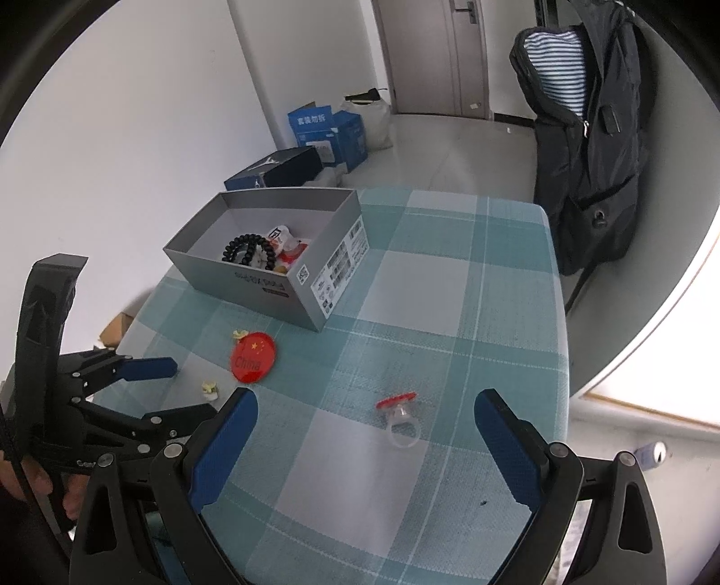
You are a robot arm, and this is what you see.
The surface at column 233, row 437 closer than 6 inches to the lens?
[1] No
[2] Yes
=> 2
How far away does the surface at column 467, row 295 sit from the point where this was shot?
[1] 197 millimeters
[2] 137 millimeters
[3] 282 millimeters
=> 1
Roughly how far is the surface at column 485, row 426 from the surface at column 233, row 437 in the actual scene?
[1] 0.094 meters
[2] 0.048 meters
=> 1
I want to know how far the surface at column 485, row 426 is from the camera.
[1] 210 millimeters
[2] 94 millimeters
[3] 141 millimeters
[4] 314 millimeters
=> 2
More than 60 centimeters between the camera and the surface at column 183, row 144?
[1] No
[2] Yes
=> 2
